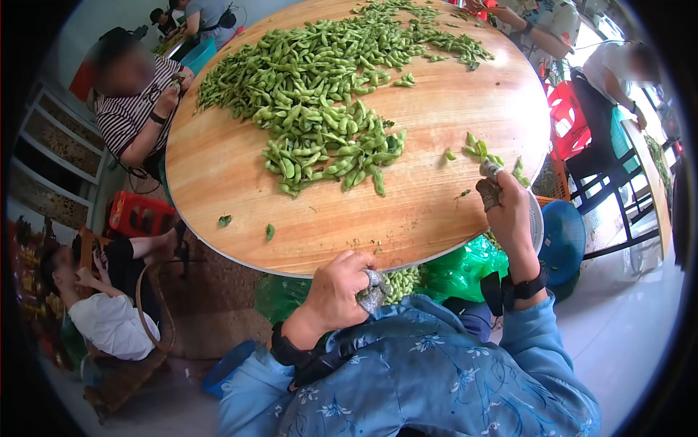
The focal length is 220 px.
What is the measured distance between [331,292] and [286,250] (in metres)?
0.13

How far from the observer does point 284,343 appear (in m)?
0.24

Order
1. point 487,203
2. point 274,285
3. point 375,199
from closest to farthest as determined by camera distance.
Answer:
point 487,203, point 375,199, point 274,285

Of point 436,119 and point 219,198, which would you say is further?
point 219,198

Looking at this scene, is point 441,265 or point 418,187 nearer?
point 418,187

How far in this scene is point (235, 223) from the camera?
37.3cm

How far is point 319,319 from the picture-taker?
0.24 m

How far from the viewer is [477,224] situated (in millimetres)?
303

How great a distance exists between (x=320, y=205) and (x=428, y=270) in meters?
0.33

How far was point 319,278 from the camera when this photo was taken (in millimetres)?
270

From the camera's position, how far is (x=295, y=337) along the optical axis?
244 millimetres

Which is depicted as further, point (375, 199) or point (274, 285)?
point (274, 285)

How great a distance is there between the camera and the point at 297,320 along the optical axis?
25.4 cm

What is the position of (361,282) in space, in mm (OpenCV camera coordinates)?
(16, 79, 251)

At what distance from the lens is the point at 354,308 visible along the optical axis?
248mm

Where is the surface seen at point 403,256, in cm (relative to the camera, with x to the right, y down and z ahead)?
(7.9, 6.0, 31.0)

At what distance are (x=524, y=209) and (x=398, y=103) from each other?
297mm

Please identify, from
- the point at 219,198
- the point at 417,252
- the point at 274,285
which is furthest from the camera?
the point at 274,285

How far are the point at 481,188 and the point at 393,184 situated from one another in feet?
0.45

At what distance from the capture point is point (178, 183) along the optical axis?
1.464 feet

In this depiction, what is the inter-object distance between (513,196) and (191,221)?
57.1 centimetres

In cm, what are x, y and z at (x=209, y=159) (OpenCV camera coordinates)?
(-32.9, -13.1, 44.6)

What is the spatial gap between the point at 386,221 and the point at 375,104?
9.17 inches
